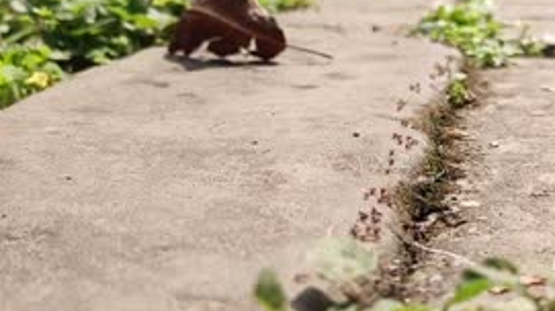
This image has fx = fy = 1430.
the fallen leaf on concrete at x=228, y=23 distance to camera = 100.6 cm
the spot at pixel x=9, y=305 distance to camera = 61.6 cm
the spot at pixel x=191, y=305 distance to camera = 61.5 cm
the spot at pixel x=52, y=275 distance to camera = 63.4 cm
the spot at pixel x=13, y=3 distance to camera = 108.3 cm
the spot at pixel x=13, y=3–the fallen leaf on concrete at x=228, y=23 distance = 18.7 cm
